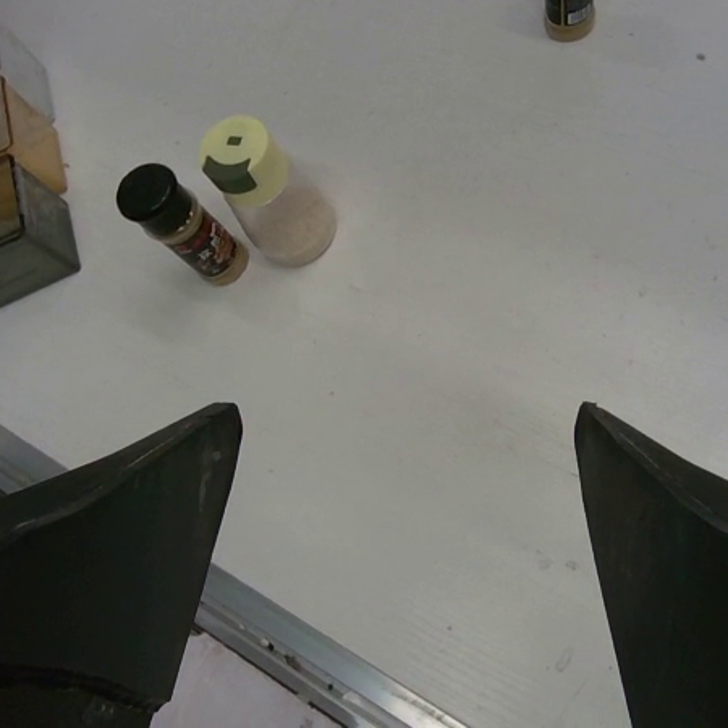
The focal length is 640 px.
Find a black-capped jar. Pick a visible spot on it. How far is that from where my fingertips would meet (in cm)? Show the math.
Where the fingertips would meet: at (405, 420), depth ≈ 14.9 cm
Black-capped jar: at (152, 198), depth ≈ 38.6 cm
Forward = object depth - fingertip depth = 38.6 - 14.9 = 23.7 cm
Right of the fingertips ≈ -16.5 cm
Down from the fingertips ≈ -10.9 cm
Distance = √(forward² + right² + down²) = √(23.7² + (-16.5)² + (-10.9)²) = 30.9 cm
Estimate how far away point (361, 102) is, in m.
0.512
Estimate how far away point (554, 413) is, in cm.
40.4
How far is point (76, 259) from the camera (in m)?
0.508
